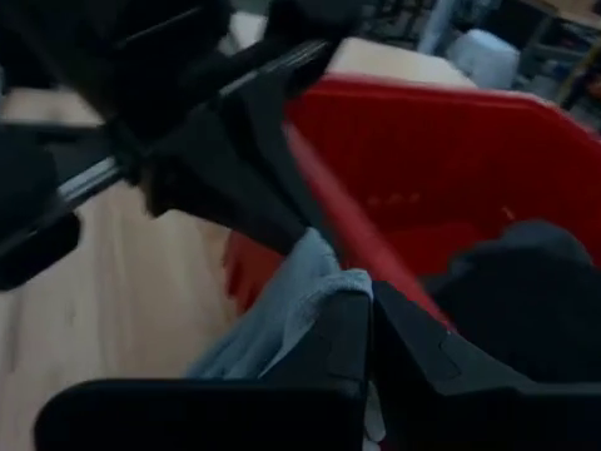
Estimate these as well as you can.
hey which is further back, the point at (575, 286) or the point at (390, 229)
the point at (390, 229)
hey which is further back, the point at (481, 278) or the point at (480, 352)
the point at (481, 278)
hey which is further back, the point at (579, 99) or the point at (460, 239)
the point at (579, 99)
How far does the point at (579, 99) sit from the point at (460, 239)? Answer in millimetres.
roughly 2789 millimetres
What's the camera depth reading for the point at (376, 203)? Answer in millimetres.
roughly 429 millimetres
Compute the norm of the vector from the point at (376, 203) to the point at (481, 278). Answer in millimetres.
roughly 140 millimetres
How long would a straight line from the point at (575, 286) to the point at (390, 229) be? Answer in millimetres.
roughly 198 millimetres
